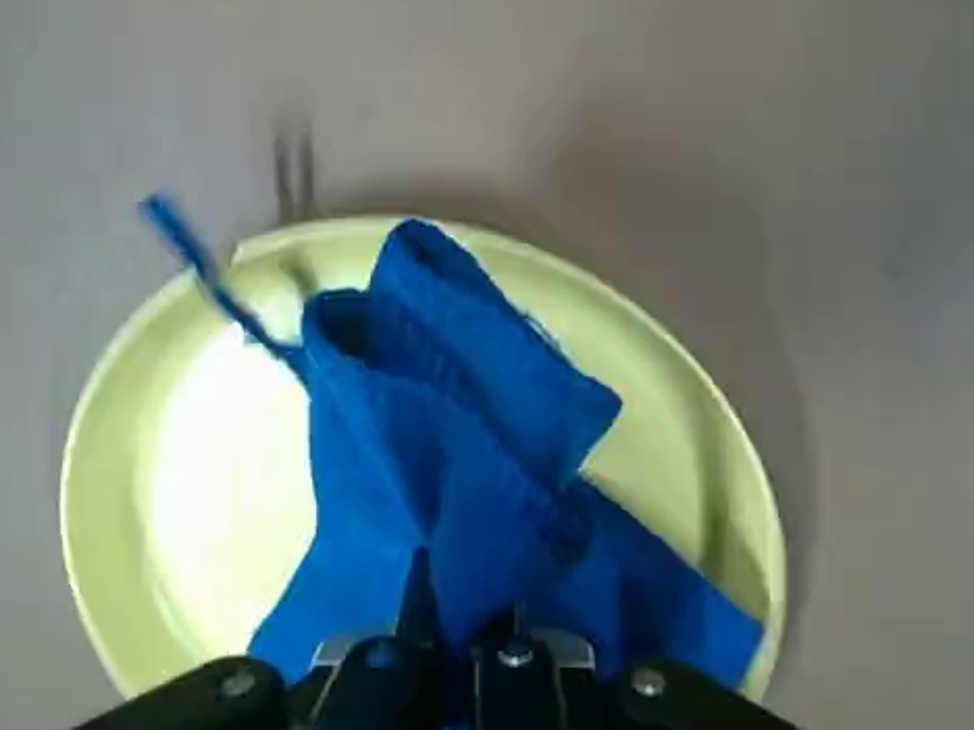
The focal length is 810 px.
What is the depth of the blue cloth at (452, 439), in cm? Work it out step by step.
True span: about 6.5 cm
Opposite edges: (449, 643), (455, 244)
Apparent span = sqrt((455 - 449)^2 + (643 - 244)^2) = 399 px
Depth = focal length * true span / apparent span = 810 * 6.5 / 399 = 13.2 cm
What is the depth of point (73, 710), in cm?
25.7
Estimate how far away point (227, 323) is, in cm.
20.2
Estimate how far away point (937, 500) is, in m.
0.205
